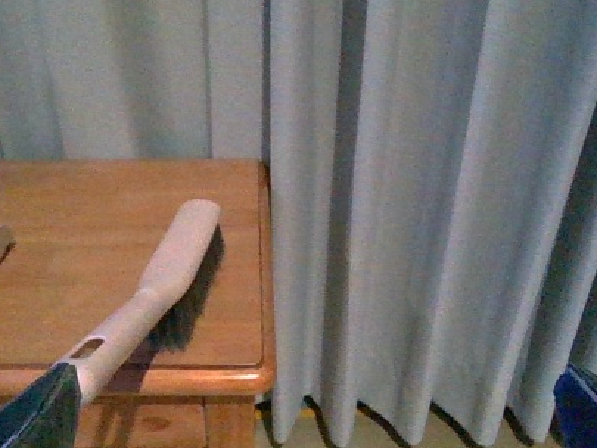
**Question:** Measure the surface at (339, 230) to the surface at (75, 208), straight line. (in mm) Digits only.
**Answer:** 365

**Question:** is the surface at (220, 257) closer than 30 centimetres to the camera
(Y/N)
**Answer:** N.

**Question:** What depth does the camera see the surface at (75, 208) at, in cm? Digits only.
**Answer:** 66.7

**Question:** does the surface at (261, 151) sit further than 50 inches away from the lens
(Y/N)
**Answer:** N.

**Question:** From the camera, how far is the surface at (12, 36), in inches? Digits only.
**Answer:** 28.6

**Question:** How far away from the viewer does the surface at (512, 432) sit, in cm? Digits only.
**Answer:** 113.1

